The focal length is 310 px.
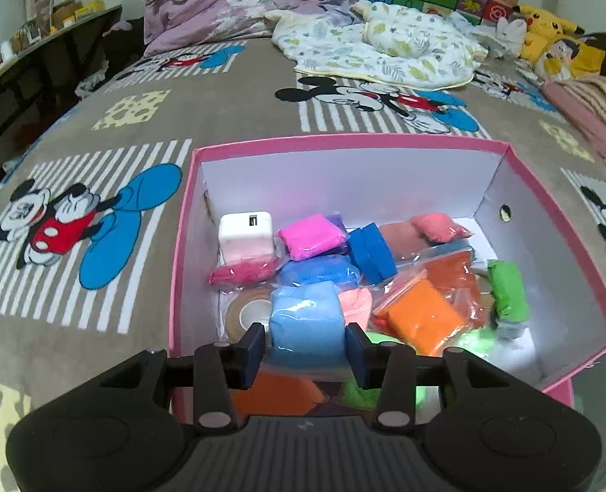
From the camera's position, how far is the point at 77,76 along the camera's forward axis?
1213 millimetres

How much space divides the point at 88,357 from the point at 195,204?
0.561ft

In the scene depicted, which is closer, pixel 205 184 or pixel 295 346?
pixel 295 346

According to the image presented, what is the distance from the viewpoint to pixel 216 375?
7.8 cm

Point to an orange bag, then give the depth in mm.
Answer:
[423, 316], 195 mm

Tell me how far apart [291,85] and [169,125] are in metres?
0.249

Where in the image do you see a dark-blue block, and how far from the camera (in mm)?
(371, 252), 230 mm

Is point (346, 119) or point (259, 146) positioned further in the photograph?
point (346, 119)

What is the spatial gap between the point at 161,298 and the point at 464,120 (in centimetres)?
58.0

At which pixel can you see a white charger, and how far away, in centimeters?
(246, 236), 24.3 centimeters

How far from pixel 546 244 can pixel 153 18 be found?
1269mm

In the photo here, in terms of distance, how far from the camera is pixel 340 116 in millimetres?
458

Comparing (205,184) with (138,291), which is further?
(138,291)

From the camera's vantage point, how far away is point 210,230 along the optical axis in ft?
0.786

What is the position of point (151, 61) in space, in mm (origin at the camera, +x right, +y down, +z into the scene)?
(-458, -563, 718)

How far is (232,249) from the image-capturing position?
0.816 ft

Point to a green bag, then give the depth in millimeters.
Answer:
(509,289), 204 millimeters

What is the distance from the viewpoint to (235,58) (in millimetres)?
676

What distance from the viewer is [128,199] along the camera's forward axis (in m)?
0.332

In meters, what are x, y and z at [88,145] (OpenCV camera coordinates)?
(-0.383, -0.184, 0.426)

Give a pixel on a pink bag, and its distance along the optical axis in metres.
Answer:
[312,236], 0.235 metres

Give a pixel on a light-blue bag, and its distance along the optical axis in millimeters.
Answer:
(307, 324), 148 millimeters

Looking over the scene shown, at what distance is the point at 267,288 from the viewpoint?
0.746ft
